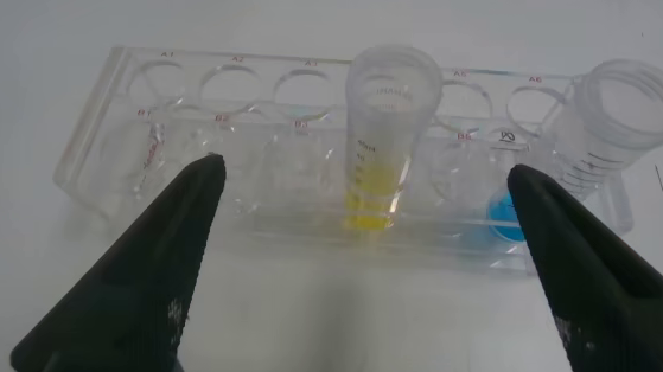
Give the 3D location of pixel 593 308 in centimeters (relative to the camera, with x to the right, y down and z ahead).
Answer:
(5.5, 2.6, 7.9)

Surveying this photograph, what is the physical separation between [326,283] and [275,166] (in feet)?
0.26

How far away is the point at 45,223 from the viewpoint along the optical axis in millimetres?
227

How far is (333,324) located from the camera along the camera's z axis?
200 mm

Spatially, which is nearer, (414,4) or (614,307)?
(614,307)

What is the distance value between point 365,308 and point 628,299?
0.467ft

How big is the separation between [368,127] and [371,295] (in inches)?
4.29

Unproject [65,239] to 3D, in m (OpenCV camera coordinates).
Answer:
(-0.154, 0.031, 0.222)

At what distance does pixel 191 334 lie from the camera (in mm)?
198

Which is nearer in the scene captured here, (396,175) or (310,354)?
(396,175)

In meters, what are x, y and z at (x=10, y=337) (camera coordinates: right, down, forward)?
(-0.167, 0.079, 0.199)

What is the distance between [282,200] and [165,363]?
15.4 cm

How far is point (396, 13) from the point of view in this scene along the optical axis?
311 millimetres

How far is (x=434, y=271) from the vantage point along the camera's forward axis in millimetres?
212

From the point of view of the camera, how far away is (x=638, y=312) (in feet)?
0.23

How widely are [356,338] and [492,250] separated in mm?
91

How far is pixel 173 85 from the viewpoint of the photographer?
10.81 inches

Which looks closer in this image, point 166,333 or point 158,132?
point 166,333

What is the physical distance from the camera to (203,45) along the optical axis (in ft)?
0.96

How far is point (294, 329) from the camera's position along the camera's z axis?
19.9 cm

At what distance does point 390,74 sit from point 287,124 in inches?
4.95

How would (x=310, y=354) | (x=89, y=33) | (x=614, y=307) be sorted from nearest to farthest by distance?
1. (x=614, y=307)
2. (x=310, y=354)
3. (x=89, y=33)

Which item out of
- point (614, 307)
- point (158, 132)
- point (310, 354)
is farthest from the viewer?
point (158, 132)
